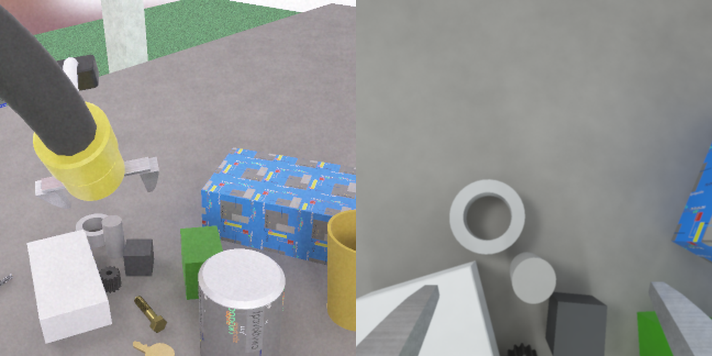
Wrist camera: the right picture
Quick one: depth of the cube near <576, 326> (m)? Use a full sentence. By my estimate, the cube near <576, 326> is 0.171 m from the camera.
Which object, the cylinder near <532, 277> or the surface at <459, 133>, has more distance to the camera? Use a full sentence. From the camera's viewpoint, the farther of the cylinder near <532, 277> and the surface at <459, 133> is the surface at <459, 133>.
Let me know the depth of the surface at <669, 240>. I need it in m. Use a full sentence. Along the camera's viewing axis, the surface at <669, 240> is 0.220 m out.
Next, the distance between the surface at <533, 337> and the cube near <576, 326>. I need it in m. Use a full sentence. From the surface at <533, 337> to the cube near <576, 326> it is 0.042 m.
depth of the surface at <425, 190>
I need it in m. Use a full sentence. The depth at the surface at <425, 190> is 0.207 m.
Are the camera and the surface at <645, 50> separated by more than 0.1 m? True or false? True
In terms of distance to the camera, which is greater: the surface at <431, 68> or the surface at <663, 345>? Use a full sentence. Out of the surface at <431, 68> and the surface at <663, 345>, the one further from the camera is the surface at <431, 68>.
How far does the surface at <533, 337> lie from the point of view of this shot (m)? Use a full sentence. Seen from the camera, the surface at <533, 337> lies at a depth of 0.196 m.
